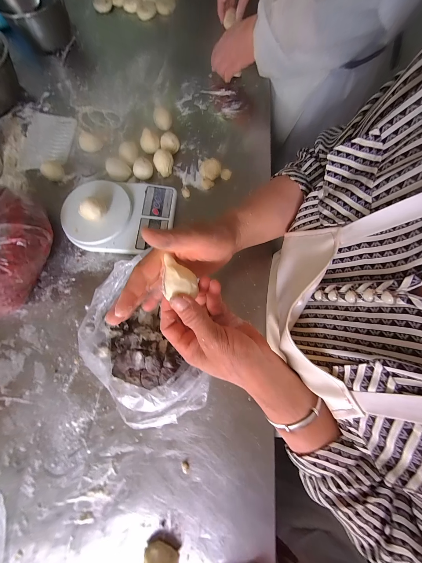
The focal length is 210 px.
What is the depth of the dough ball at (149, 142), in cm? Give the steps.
Endpoints: (148, 128), (148, 154)
Physical size ≈ 5.9 cm
Size in the image = 154 − 128 = 26 px
Distance = focal length × physical size ÷ size in the image = 210 × 5.9 ÷ 26 = 47.7 cm
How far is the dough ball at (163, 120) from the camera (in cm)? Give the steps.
Endpoints: (162, 106), (162, 131)
Physical size ≈ 5.9 cm
Size in the image = 131 − 106 = 25 px
Distance = focal length × physical size ÷ size in the image = 210 × 5.9 ÷ 25 = 49.6 cm
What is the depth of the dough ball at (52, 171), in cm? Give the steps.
Endpoints: (39, 171), (64, 171)
Physical size ≈ 5.4 cm
Size in the image = 64 − 39 = 25 px
Distance = focal length × physical size ÷ size in the image = 210 × 5.4 ÷ 25 = 45.4 cm
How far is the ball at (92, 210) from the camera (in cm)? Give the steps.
Endpoints: (78, 209), (106, 209)
Physical size ≈ 5.2 cm
Size in the image = 106 − 78 = 28 px
Distance = focal length × physical size ÷ size in the image = 210 × 5.2 ÷ 28 = 39.0 cm
